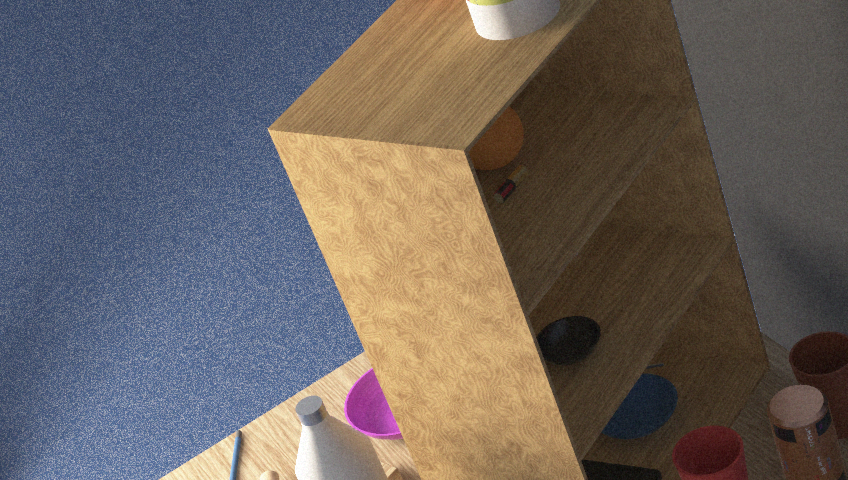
Prompt: Please tell me the depth of the can at pixel x=805, y=434 as seen from the camera.
Response: 6.2ft.

Prompt: the battery at pixel x=510, y=184 or the surface at x=74, y=166 nearer to camera
Response: The battery at pixel x=510, y=184.

Prompt: I need to know: is the bowl at pixel x=643, y=408 nearer the camera than the surface at x=535, y=234 is?
Response: No.

Prompt: Between the surface at x=731, y=290 and the surface at x=370, y=134, which is nearer the lens?
Response: The surface at x=370, y=134.

Prompt: Can you estimate how far the bowl at pixel x=643, y=408 is from the can at pixel x=805, y=434?
Response: 1.0ft.

